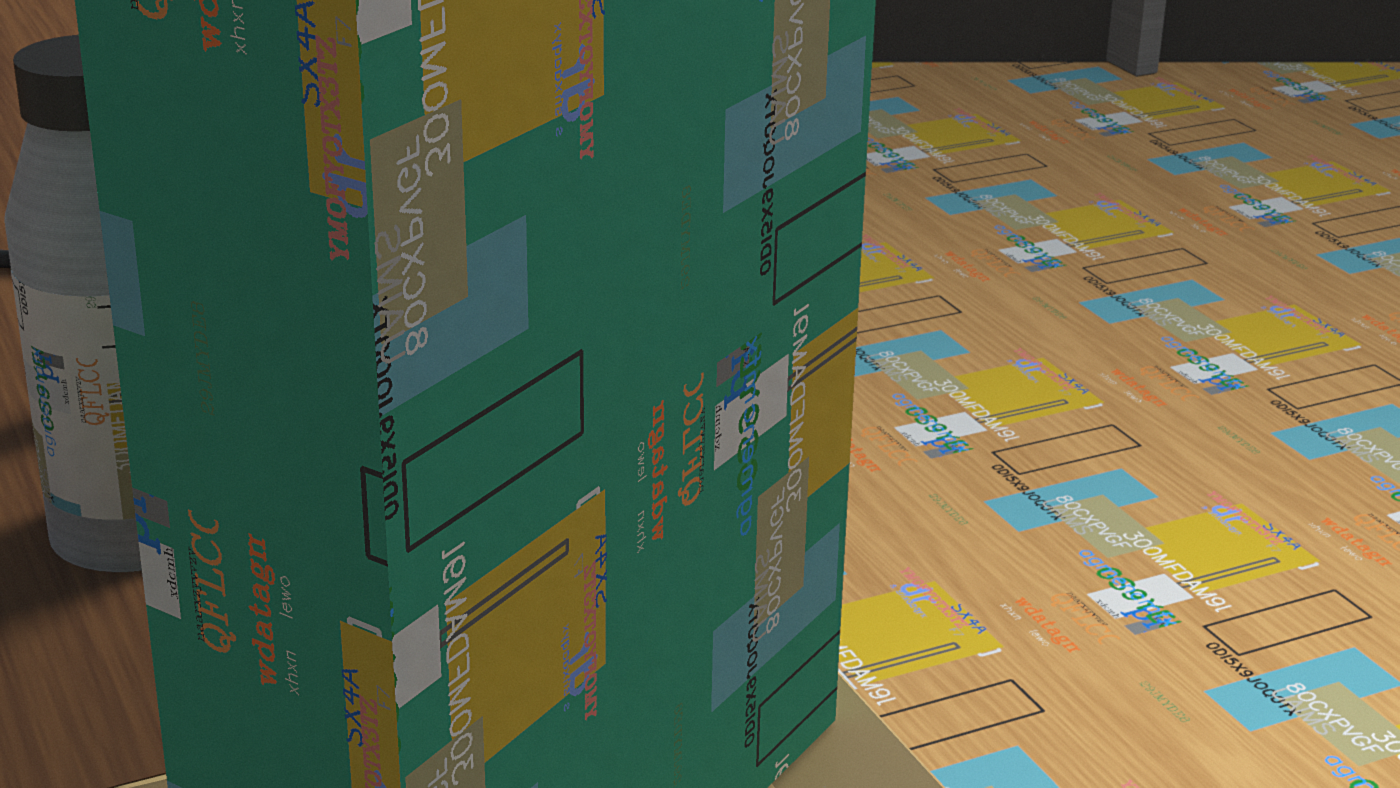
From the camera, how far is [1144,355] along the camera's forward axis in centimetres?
250.1

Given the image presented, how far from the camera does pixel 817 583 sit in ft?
1.50

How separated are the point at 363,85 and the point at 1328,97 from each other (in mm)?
3194

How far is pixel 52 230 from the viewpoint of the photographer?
0.50 meters

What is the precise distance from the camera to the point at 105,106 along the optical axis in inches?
12.59

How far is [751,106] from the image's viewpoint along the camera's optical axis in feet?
1.25

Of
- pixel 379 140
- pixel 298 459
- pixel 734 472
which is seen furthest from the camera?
pixel 734 472

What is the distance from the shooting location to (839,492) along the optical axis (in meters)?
0.46

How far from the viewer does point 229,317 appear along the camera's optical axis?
323mm

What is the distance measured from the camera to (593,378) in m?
0.36

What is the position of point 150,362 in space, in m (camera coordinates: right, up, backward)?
(-0.085, 0.005, -0.337)

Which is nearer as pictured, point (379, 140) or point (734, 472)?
point (379, 140)

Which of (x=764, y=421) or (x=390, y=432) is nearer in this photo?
(x=390, y=432)

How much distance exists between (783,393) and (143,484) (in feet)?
0.42

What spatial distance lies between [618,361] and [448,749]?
7.0 centimetres

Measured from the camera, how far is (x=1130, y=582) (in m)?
2.07

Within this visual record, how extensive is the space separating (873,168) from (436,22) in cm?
273.2

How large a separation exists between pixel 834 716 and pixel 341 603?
0.585ft

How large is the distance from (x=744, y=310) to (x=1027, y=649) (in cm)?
160.9

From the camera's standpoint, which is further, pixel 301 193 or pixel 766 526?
pixel 766 526

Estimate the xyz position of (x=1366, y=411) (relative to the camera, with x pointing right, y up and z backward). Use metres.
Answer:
(0.729, -0.019, -2.387)

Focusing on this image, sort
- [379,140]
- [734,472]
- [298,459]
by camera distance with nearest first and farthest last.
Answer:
1. [379,140]
2. [298,459]
3. [734,472]

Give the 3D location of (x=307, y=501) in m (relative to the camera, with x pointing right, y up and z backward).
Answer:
(-0.059, -0.016, -0.329)
